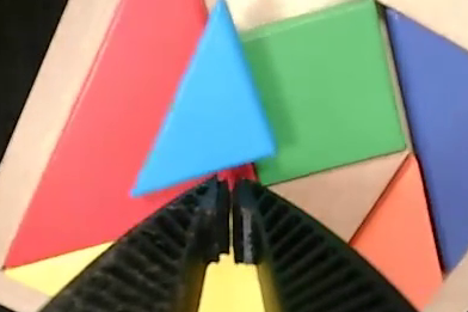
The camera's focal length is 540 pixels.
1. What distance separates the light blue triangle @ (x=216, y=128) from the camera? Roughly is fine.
5 inches
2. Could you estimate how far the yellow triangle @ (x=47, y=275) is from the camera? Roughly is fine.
6 inches
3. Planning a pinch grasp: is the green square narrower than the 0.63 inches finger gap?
no
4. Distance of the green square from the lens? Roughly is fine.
5 inches
